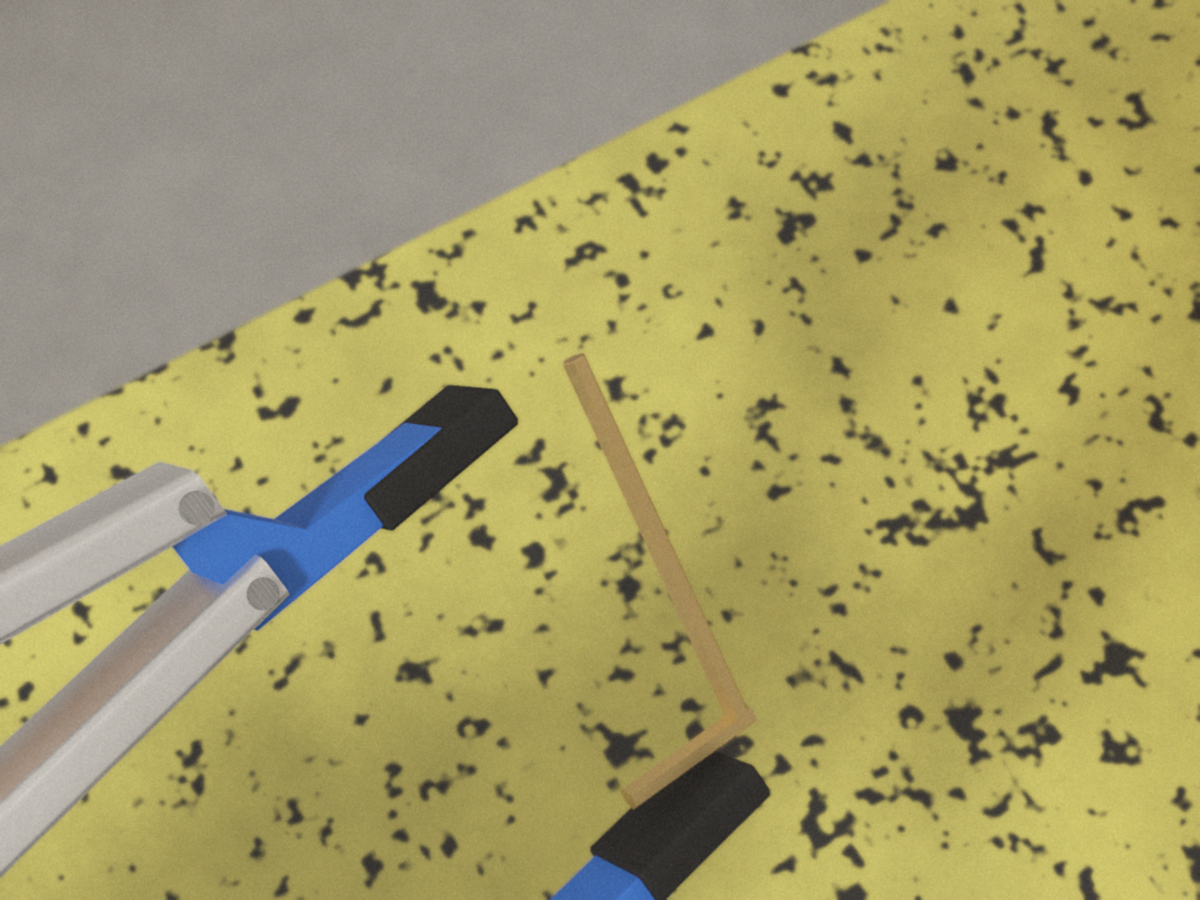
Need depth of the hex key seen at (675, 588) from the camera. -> Depth: 31 centimetres.
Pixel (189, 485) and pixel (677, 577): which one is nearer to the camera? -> Closer: pixel (189, 485)
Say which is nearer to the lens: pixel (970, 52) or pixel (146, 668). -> Should be pixel (146, 668).
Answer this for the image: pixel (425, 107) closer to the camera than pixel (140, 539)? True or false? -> False.
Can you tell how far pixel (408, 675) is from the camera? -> Pixel (408, 675) sits about 56 centimetres away.
